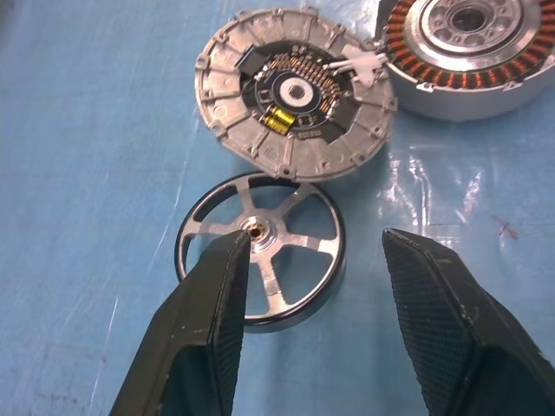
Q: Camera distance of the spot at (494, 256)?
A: 16 centimetres.
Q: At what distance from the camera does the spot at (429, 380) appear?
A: Its depth is about 8 centimetres.
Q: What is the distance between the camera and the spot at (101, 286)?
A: Somewhere near 22 centimetres.
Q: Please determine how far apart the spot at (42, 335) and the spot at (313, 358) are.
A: About 18 centimetres, straight-line.
